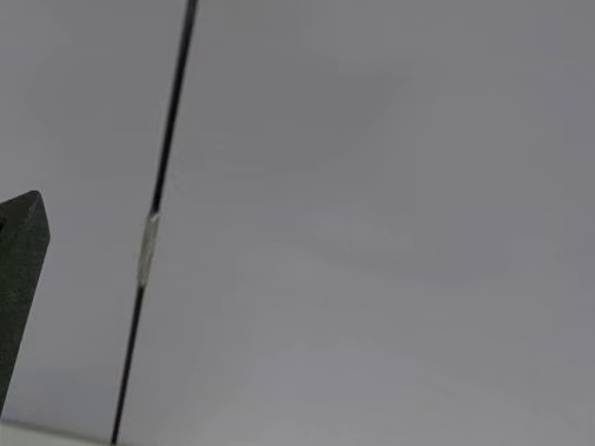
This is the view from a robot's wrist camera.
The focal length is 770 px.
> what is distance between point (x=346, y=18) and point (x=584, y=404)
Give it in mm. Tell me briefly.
Straight-line distance, point (x=346, y=18) to point (x=584, y=404): 236 millimeters.
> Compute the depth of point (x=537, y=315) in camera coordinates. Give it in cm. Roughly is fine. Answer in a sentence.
Relative to the camera, point (x=537, y=315) sits at a depth of 32 centimeters.
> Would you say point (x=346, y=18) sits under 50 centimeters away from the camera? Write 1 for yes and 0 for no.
1
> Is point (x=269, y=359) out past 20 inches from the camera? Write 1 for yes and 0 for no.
0
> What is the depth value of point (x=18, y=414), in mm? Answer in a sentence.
From the viewpoint of this photo, point (x=18, y=414) is 439 millimeters away.
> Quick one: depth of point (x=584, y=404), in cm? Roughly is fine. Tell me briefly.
In camera coordinates, point (x=584, y=404) has a depth of 37 centimeters.
